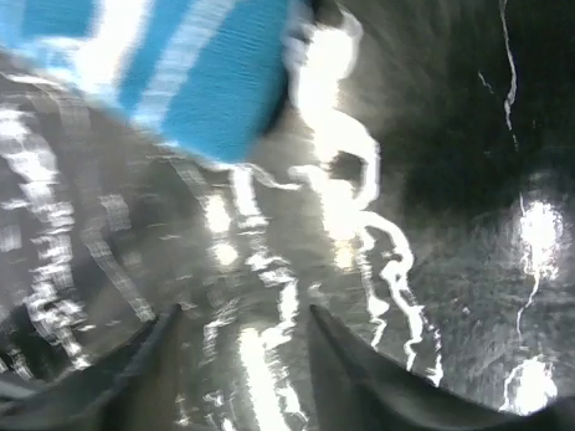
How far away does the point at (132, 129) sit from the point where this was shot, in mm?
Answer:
211
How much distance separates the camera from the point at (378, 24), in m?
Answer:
0.15
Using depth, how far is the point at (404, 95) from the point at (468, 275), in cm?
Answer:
7
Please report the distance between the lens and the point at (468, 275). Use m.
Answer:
0.17
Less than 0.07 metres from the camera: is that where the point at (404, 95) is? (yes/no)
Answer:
No
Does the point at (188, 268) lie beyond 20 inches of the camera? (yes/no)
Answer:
No
